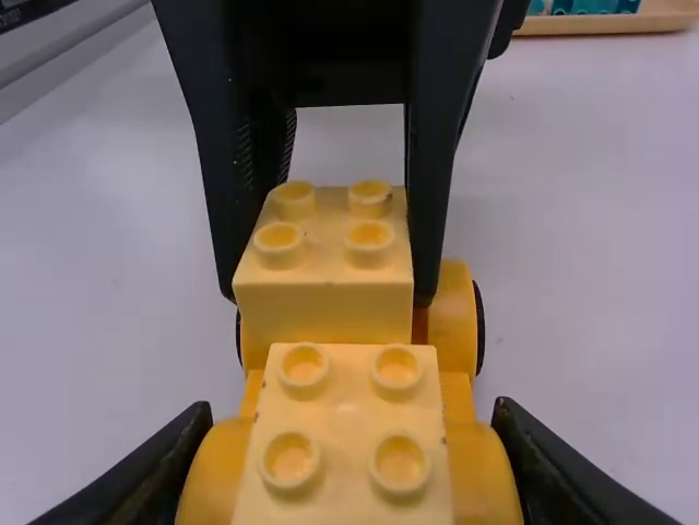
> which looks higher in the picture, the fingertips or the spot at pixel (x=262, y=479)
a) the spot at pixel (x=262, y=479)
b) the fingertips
b
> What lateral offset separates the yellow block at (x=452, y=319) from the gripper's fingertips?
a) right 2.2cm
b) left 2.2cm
a
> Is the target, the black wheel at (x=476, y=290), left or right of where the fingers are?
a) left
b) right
b
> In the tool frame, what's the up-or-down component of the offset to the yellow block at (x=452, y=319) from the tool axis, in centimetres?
up 1.9cm
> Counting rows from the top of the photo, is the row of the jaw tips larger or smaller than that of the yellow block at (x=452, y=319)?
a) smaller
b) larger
b
